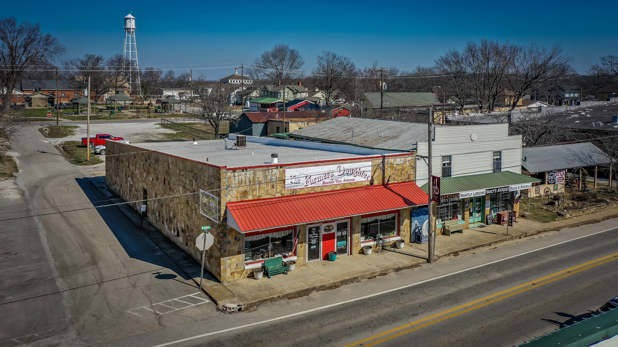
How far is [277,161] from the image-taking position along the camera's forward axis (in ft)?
67.9

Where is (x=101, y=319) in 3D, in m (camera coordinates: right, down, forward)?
(-7.15, 5.04, 15.24)

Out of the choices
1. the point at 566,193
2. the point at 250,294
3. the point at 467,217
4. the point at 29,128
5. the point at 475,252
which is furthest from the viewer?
the point at 29,128

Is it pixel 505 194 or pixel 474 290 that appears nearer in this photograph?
pixel 474 290

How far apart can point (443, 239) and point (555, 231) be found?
7.65 metres

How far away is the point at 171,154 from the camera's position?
77.4ft

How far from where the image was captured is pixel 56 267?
19.9 meters

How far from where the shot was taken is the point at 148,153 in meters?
26.5

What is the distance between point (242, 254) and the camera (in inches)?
742

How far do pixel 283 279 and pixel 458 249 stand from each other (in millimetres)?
9884

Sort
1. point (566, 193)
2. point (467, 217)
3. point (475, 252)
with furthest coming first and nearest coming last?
point (566, 193) → point (467, 217) → point (475, 252)

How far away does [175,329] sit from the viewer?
14.6 metres

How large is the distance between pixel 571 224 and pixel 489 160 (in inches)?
270

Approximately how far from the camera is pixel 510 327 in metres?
14.8

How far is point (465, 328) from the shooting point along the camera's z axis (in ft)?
48.3

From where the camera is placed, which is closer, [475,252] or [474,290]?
[474,290]

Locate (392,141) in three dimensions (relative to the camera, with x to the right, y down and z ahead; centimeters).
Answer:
(512, -196, 2722)

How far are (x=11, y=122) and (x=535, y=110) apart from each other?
64.3 metres

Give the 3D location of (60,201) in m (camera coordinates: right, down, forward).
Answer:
(-17.29, 1.97, 30.78)

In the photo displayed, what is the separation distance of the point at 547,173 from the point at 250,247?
2643 centimetres

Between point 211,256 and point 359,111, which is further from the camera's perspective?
point 359,111

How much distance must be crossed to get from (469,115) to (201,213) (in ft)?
144

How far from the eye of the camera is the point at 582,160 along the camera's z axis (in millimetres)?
37156
